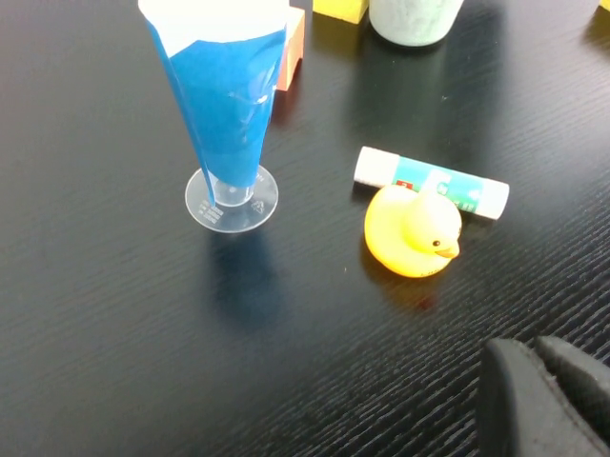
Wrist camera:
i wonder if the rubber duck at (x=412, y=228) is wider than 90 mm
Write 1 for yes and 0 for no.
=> 0
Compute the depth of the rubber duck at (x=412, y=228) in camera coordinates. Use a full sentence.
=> The rubber duck at (x=412, y=228) sits 289 mm from the camera.
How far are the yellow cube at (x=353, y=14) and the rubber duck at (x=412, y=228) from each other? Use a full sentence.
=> The yellow cube at (x=353, y=14) and the rubber duck at (x=412, y=228) are 215 mm apart.
